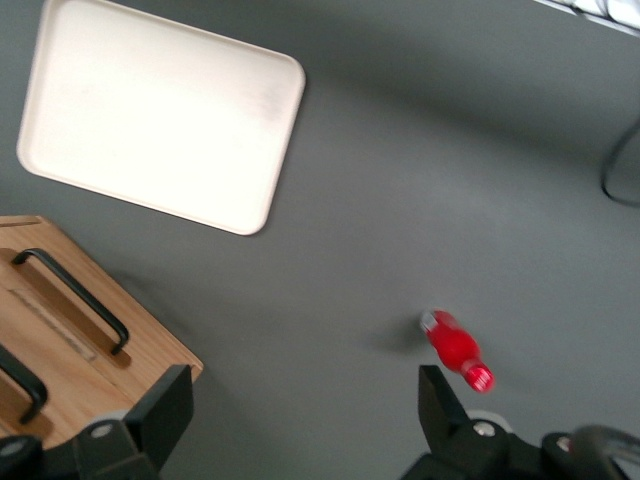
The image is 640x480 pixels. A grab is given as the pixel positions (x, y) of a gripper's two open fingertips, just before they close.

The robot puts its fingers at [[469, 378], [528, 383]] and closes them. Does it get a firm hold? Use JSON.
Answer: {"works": false, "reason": "finger_hits_object"}

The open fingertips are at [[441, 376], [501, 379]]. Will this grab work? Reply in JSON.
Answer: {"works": true}

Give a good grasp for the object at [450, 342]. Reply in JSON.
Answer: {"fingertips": [[461, 392], [485, 347]]}

